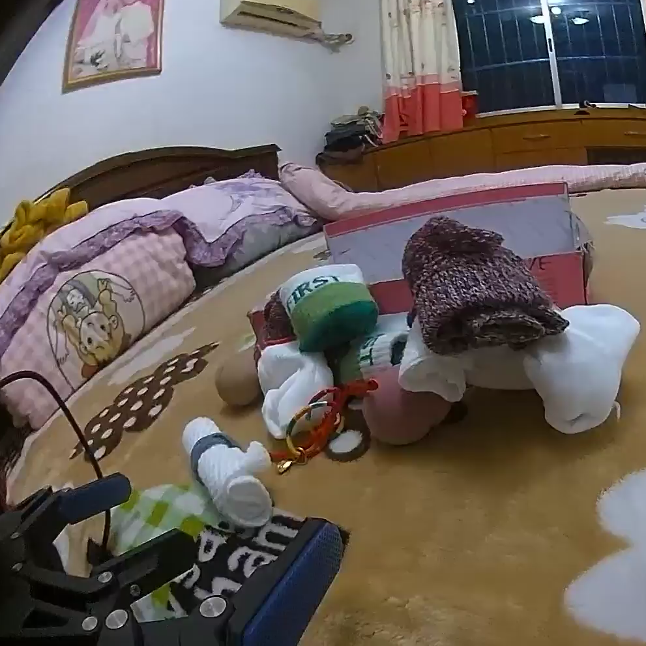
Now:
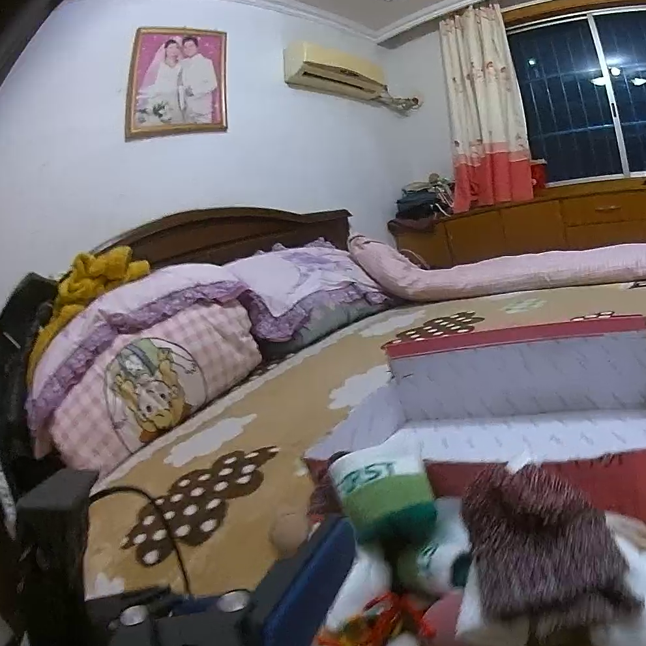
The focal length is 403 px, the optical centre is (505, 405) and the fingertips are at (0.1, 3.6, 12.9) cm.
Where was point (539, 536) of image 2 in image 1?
[471, 260]
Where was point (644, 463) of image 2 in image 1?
[561, 266]
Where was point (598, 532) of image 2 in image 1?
[521, 269]
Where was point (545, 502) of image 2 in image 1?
[475, 232]
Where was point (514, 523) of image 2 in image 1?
[449, 252]
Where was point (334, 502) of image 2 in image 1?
[284, 324]
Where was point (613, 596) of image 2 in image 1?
[539, 315]
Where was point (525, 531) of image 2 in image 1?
[459, 256]
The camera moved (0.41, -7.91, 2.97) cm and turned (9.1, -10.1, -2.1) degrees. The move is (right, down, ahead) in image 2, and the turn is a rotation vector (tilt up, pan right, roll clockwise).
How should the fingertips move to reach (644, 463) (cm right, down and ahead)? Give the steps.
Match in image 1: (561, 266)
Lens distortion: too large to triangulate
Depth: about 21.3 cm
Right of the camera: about 7.7 cm
Down from the camera: about 3.2 cm
Offset = (right, down, depth) - fingertips = (7.7, 3.2, 21.3) - (0.1, 3.6, 12.9) = (7.6, -0.4, 8.4) cm
Would the fingertips close on that exact spot? no
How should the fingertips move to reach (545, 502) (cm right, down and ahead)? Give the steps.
Match in image 1: (475, 232)
Lens distortion: too large to triangulate
Depth: about 13.5 cm
Right of the camera = (x - centre x) * depth / focal length = (545 - 505) * 13.5 / 403 = 1.3 cm
Down from the camera = (y - centre y) * depth / focal length = (502 - 405) * 13.5 / 403 = 3.2 cm
Offset = (right, down, depth) - fingertips = (1.3, 3.2, 13.5) - (0.1, 3.6, 12.9) = (1.2, -0.4, 0.6) cm
Would the fingertips close on that exact spot? maybe
